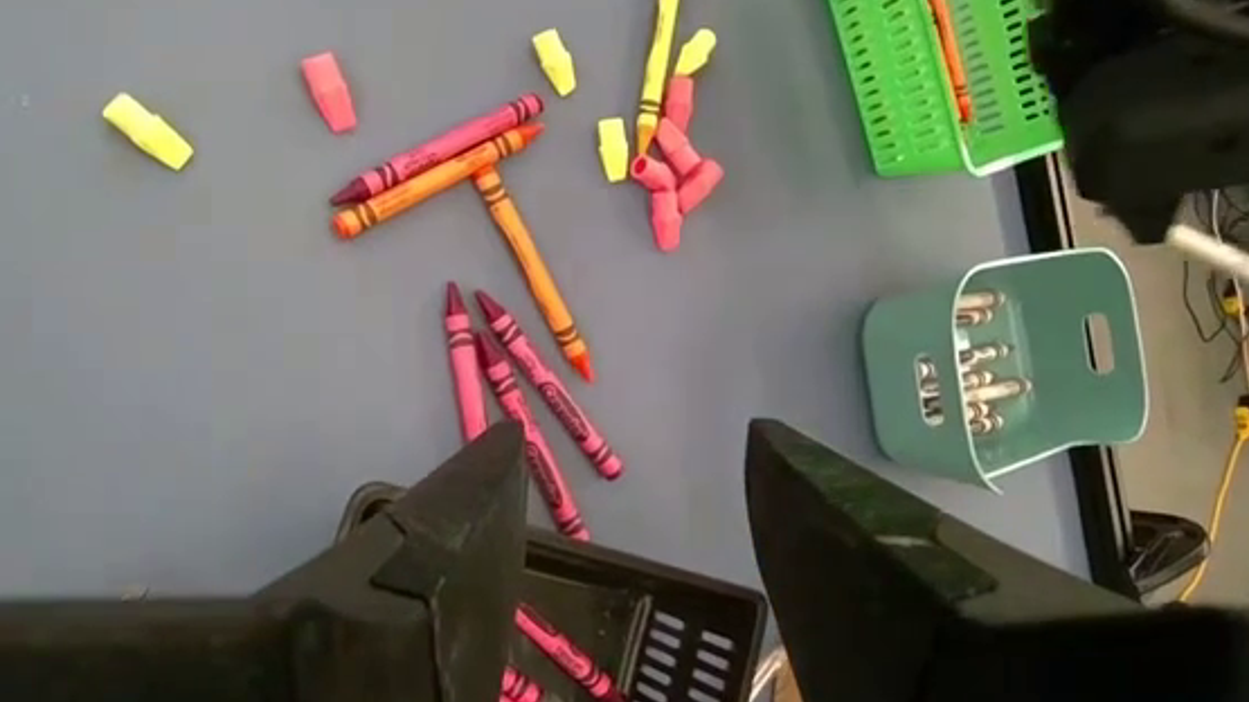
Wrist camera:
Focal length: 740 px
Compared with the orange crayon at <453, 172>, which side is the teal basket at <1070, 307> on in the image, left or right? right
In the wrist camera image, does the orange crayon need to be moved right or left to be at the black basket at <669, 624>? right
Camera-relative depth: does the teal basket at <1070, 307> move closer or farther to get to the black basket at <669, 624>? closer
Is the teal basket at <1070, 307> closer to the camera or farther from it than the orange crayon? farther
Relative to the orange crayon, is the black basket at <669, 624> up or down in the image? down
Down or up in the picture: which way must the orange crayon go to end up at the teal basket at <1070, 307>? down
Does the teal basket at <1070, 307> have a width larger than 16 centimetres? no
